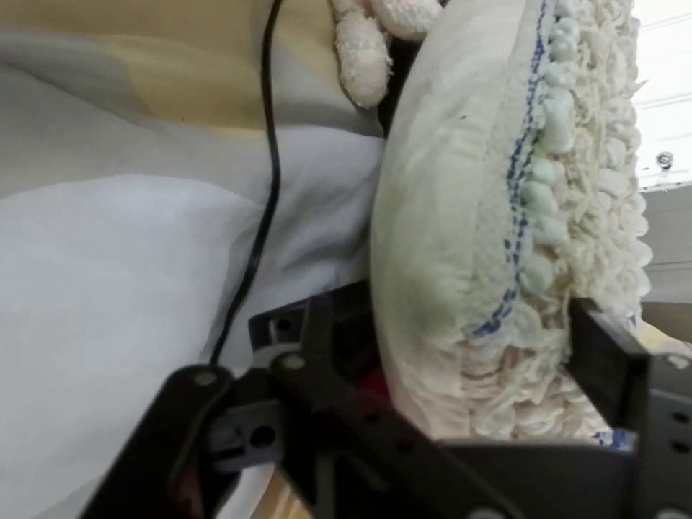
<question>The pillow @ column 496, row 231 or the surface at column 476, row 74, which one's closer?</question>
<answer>the pillow @ column 496, row 231</answer>
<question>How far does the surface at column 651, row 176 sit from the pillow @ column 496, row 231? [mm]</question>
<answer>1549 mm</answer>
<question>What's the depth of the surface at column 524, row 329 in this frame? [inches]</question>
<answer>5.5 in</answer>
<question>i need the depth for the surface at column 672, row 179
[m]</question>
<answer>1.429 m</answer>
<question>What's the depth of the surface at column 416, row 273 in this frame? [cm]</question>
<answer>15.0 cm</answer>
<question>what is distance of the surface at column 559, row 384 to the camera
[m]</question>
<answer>0.153 m</answer>
